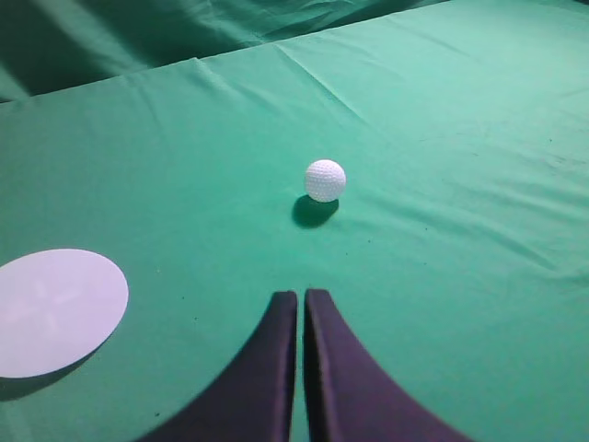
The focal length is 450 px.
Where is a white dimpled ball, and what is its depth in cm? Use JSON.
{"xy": [326, 175], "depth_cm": 41.1}
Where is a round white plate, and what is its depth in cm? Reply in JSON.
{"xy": [64, 298], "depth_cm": 35.6}
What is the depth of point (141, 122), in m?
0.572
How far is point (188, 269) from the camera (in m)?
0.382
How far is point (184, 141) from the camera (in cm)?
53.5
